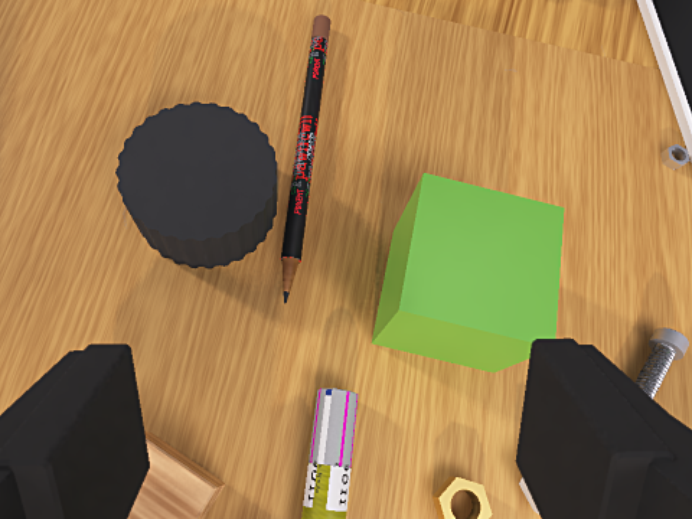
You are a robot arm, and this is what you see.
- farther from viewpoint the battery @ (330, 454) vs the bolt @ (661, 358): the bolt
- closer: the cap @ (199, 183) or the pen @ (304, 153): the cap
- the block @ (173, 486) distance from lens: 151 mm
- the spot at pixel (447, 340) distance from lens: 179 mm
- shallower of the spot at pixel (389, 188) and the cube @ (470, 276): the cube @ (470, 276)
